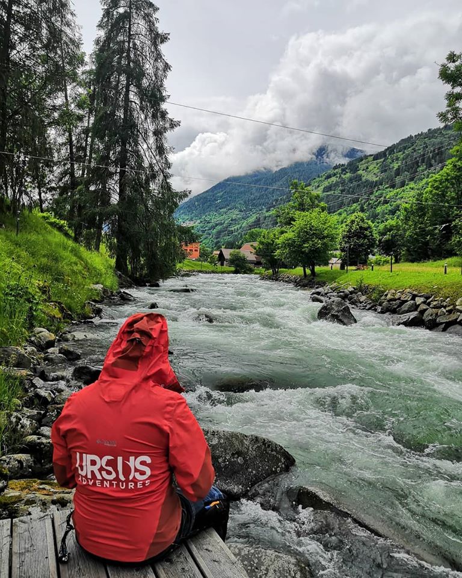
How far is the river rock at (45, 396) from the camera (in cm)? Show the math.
Edge pixels: (34, 396), (54, 396)
True size: about 32.5 cm
Size in the image = 54 - 34 = 20 px
Focal length: about 360 px
Depth = focal length * true size / size in the image = 360 * 32.5 / 20 = 585.0 cm
